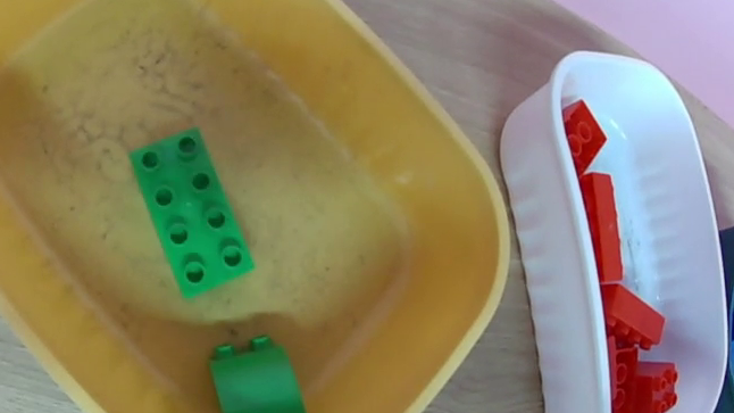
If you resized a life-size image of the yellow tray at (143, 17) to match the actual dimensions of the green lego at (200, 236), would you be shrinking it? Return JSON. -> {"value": "yes"}
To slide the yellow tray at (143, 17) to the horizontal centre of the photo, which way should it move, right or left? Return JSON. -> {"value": "right"}
